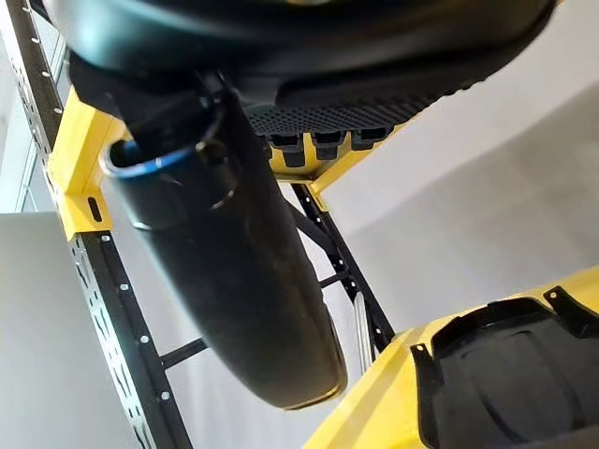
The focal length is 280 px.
[request] What's the distance between the surface at (x=151, y=216) and the surface at (x=462, y=400) (m)? A rough figure will do.
[reply] ~0.27 m
[request] What's the distance between the surface at (x=204, y=124) and the surface at (x=197, y=320) (m)? A rough figure will do.
[reply] ~0.04 m
[request] What's the distance between the surface at (x=319, y=121) and the surface at (x=194, y=285) (m)? A rough figure will do.
[reply] ~0.05 m
[request] How far away does the surface at (x=462, y=400) sit from the point where this was shot (m)? A rough figure will do.
[reply] ~0.22 m
[request] camera to the surface at (x=197, y=320) distance pls
(Unit: m) A rough figure will do.
[reply] ~0.07 m
